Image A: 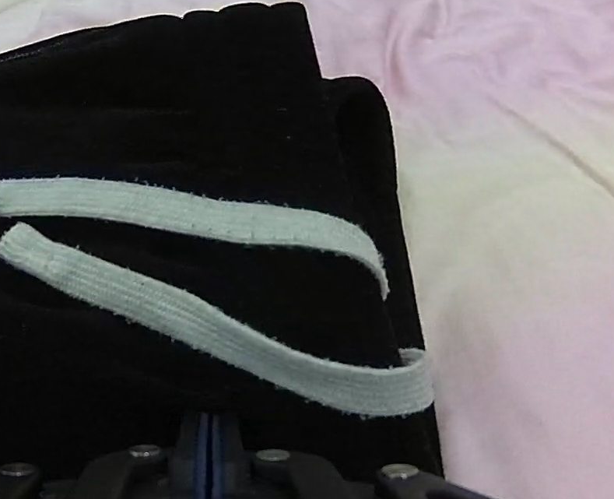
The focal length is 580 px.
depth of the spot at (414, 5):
35.2 centimetres
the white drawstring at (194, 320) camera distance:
13.6 centimetres
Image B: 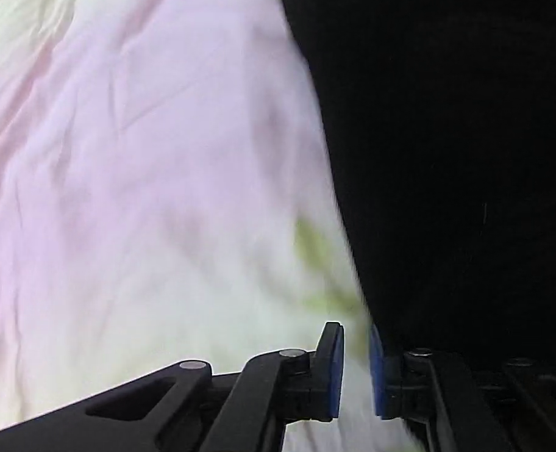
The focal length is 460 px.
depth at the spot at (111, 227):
24.3 centimetres
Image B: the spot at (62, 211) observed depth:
26.2 centimetres
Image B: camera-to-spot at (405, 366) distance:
10.4 centimetres
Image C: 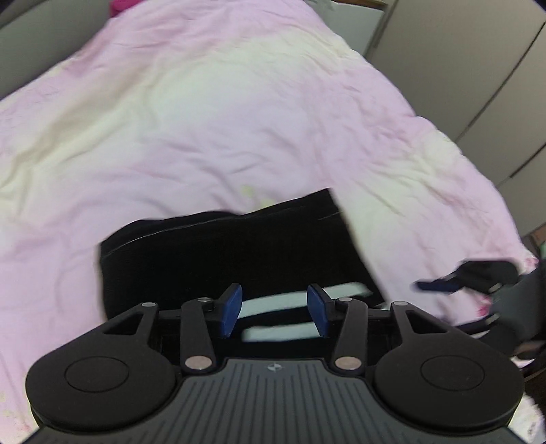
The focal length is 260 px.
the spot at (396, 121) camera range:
48.5 centimetres
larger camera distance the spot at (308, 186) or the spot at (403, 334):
the spot at (308, 186)
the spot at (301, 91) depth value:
46.5 centimetres
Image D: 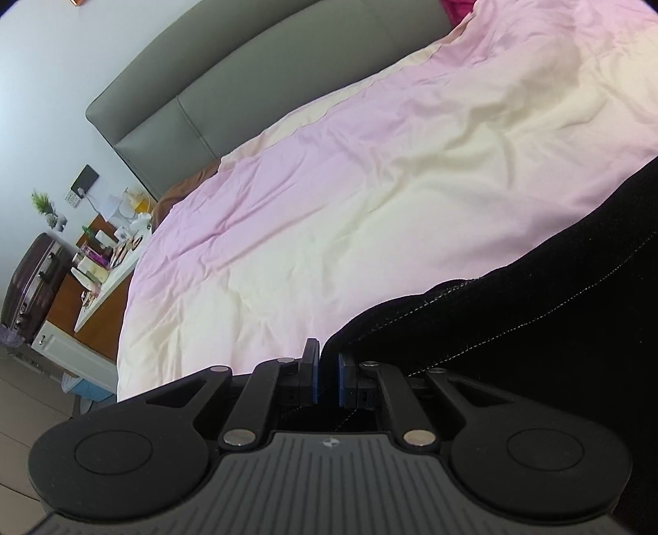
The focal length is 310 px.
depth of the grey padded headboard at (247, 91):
74.6 centimetres
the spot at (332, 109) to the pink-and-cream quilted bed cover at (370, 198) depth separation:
21.4 centimetres
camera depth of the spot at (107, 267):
105.4 centimetres
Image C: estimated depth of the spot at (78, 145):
33.5 centimetres
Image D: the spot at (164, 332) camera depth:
45.3 centimetres
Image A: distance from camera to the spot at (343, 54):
31.8 centimetres
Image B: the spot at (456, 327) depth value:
13.0 centimetres
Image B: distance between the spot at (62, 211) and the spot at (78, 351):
8.9 centimetres
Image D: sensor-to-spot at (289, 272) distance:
38.0 centimetres
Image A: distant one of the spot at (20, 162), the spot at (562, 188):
the spot at (562, 188)
